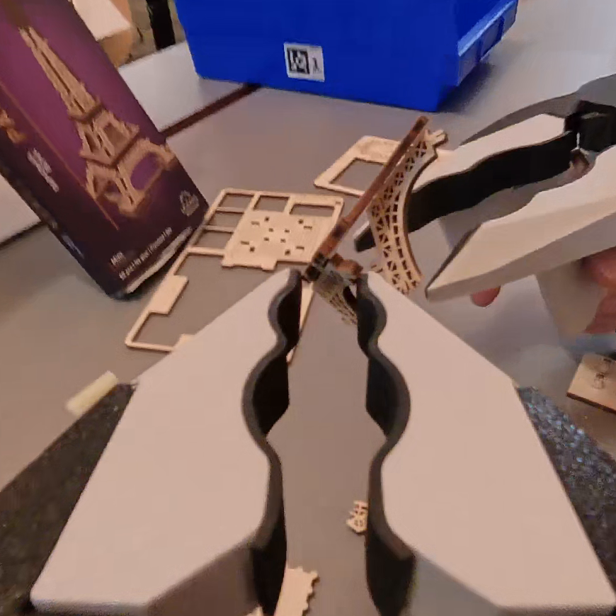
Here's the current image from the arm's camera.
i need the depth for pixel x=282, y=112
Measure in cm.

53.8 cm.

Let me know the depth of pixel x=536, y=326. Measure in cm.

29.7 cm.

Pixel x=445, y=449 and pixel x=161, y=14: which is further from the camera?

Pixel x=161, y=14.

Of pixel x=163, y=539 and pixel x=387, y=256, which is a longer way from the camera?

Pixel x=387, y=256.

What's the camera depth reading for pixel x=251, y=335? Measure in cm.

11.0 cm.

Estimate, in the real 3D scene, the distance from pixel x=387, y=256 to pixel x=163, y=539. Measure in cm.

11.6 cm.

